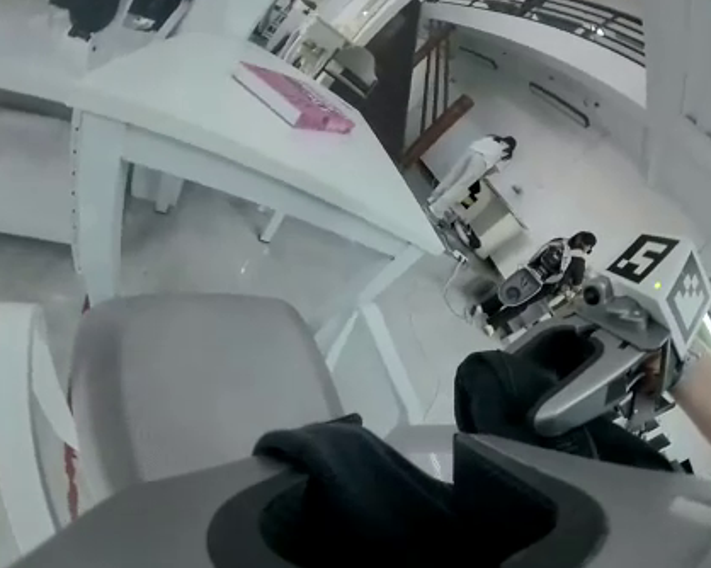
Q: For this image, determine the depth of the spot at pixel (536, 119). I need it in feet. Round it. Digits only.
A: 10
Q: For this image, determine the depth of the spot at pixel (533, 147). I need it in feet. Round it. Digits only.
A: 10
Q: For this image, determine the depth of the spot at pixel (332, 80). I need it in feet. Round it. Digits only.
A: 8
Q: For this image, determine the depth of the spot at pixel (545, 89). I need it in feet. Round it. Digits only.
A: 8
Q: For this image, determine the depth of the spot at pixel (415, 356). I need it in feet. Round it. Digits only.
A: 5
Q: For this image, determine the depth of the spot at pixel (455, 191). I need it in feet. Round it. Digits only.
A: 10
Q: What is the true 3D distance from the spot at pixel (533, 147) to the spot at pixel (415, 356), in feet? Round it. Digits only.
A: 12
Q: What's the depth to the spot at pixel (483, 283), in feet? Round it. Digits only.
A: 9
